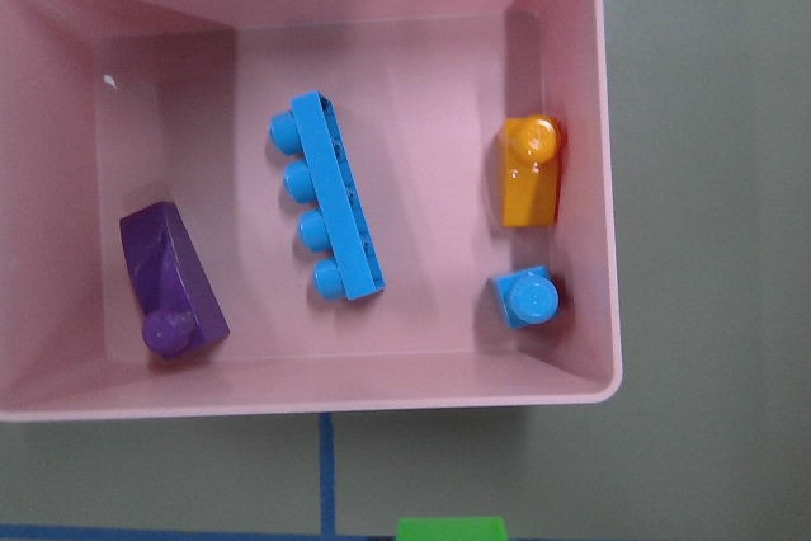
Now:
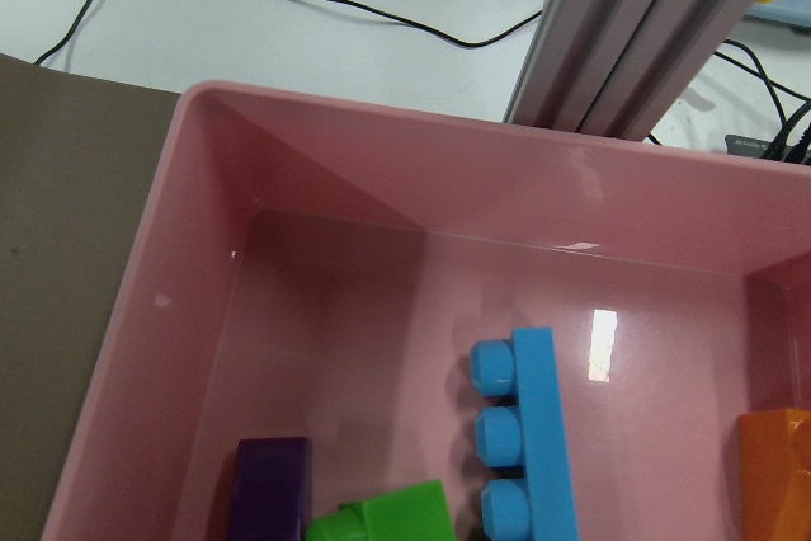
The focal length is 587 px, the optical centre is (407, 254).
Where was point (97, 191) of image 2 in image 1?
out of view
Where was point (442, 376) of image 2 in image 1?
[265, 144]
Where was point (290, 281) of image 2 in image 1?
[136, 94]
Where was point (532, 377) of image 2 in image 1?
[312, 132]
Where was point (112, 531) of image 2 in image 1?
[35, 280]
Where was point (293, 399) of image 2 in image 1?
[160, 182]
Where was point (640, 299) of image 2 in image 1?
[416, 50]
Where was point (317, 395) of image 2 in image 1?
[176, 176]
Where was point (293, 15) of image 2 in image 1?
out of view
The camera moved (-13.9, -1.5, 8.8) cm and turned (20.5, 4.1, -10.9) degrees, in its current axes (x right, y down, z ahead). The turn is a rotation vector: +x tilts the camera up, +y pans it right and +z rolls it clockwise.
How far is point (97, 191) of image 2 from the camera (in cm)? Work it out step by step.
Match in image 1: out of view, so can't triangulate
Depth ≈ 33.3 cm
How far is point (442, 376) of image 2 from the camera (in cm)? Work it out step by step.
Match in image 1: (265, 144)
Lens distortion: small
Without the rotation = (265, 144) rotated by (-20.5, -4.1, 10.9) degrees = (225, 326)
Shift in x = 225 - 442 = -217 px
Pixels from centre = 225 - 407 = -182 px
Depth = (focal length · move right - pixels from centre · move ahead) / shift = (587 · (-13.9) - (-182) · 8.8) / (-217) = (-8159.3 - (-1601.6)) / (-217) = -6557.7 / (-217) = 30.2 cm
